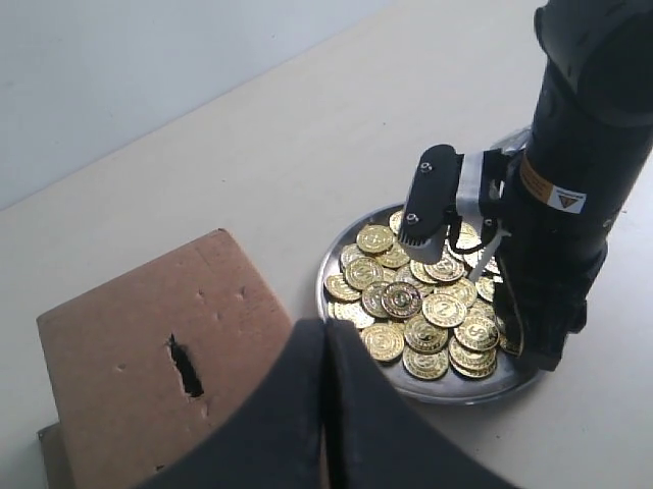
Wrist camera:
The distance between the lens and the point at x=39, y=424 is 0.386 meters.
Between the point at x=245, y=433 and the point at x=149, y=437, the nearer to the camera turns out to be the point at x=245, y=433.
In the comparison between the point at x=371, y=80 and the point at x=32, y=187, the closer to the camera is the point at x=32, y=187.
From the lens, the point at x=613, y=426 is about 0.340 meters away.
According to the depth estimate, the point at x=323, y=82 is 0.703 meters from the camera.
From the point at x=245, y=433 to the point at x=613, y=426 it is 0.356 meters.
